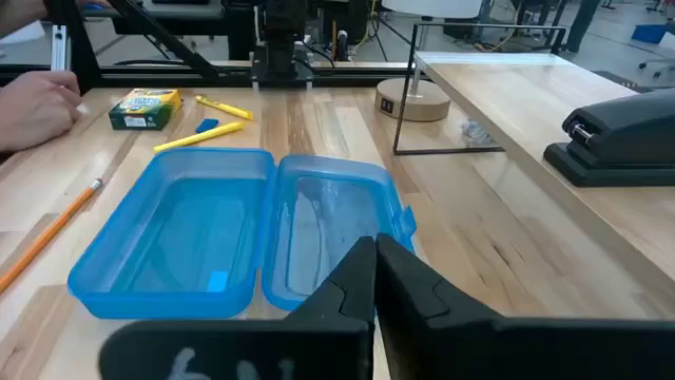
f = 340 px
Tell me how far into the scene the spot at pixel (x=258, y=292) sits, measured from the camera. Give it in cm. Answer: 30.0
camera to the spot at pixel (x=92, y=352) longer than camera to the spot at pixel (x=497, y=195)? Return a boolean. Answer: False
Estimate the distance between the camera and the spot at pixel (x=400, y=253). Give it in cm. Answer: 8.9
Identify the one closer to the camera: the spot at pixel (x=43, y=90) or the spot at pixel (x=143, y=317). Answer: spot at pixel (x=143, y=317)
I want to know how far the spot at pixel (x=345, y=197) is from the camera. Give it in cm. Answer: 41.7
Tell me how far it is between the spot at pixel (x=345, y=197) and the spot at pixel (x=258, y=292). Give it in cm. Answer: 16.2
